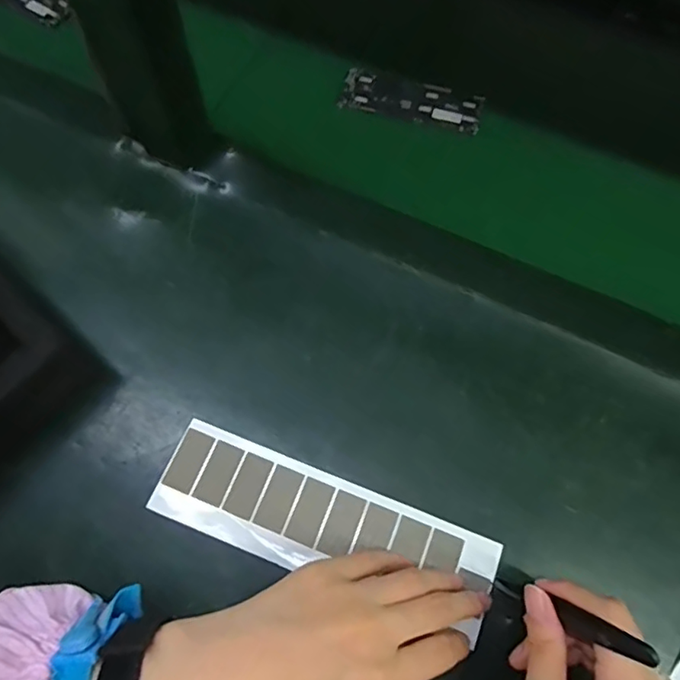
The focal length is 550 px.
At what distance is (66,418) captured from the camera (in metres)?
0.38

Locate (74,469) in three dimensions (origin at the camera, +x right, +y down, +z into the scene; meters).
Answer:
(-0.176, 0.085, 0.367)

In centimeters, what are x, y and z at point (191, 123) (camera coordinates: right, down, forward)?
(-11.7, -17.1, 43.8)

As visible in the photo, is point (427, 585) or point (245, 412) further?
point (245, 412)

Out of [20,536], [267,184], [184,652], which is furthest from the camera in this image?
[267,184]

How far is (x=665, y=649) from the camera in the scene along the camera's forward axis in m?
0.33

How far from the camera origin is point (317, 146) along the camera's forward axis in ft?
1.52

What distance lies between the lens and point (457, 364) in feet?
1.28

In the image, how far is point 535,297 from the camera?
0.40m

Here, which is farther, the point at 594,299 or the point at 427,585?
the point at 594,299

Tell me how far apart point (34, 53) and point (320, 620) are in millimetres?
590

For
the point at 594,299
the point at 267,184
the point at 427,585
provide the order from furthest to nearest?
the point at 267,184 > the point at 594,299 > the point at 427,585

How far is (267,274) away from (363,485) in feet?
0.56

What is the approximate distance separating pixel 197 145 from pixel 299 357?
7.78 inches

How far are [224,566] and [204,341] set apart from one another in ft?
0.50

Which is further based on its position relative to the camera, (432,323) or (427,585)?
(432,323)

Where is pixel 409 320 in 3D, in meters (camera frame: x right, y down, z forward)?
(0.051, -0.014, 0.402)

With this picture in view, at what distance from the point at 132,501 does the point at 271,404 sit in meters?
0.11

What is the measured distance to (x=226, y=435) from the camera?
37.6cm

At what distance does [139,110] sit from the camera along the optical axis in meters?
0.41

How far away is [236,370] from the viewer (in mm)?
393

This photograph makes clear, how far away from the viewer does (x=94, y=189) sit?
17.42 inches

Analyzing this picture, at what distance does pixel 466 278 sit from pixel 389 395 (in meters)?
0.10
